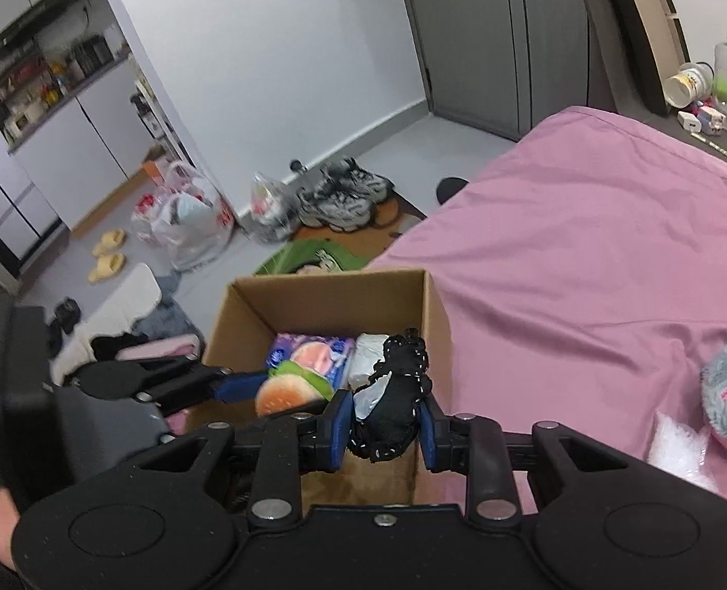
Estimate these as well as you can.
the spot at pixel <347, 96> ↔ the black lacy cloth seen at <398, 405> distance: 136 cm
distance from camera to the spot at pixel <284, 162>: 126 cm
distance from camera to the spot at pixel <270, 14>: 92 cm
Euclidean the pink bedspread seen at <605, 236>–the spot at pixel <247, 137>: 111 cm
